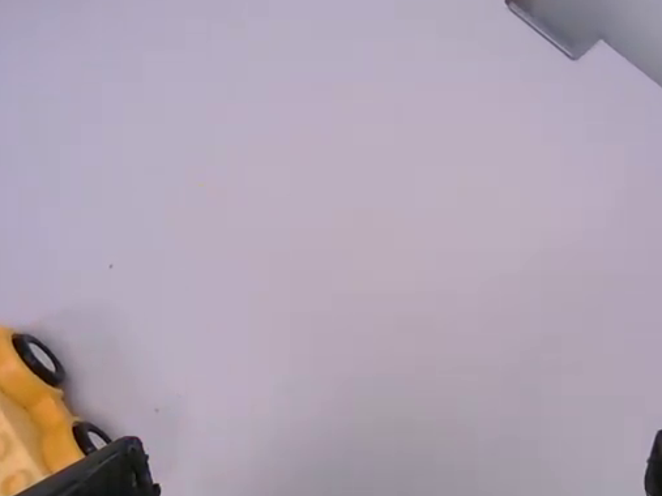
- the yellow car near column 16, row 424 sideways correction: Left 5.7 inches.
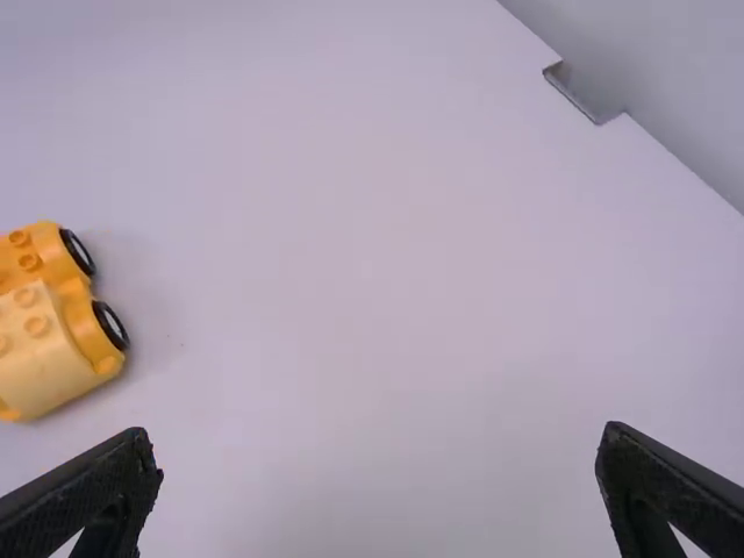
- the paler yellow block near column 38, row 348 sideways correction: Left 5.6 inches.
